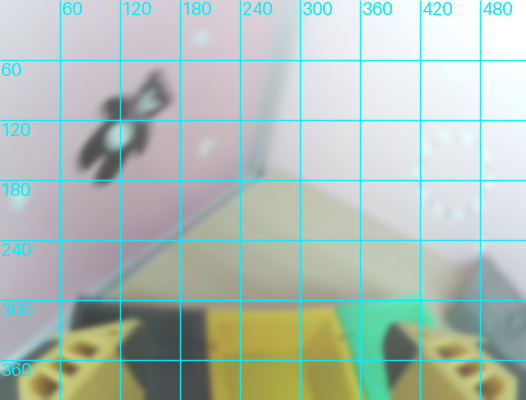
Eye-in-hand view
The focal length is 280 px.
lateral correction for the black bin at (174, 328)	left
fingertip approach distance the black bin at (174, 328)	84 mm
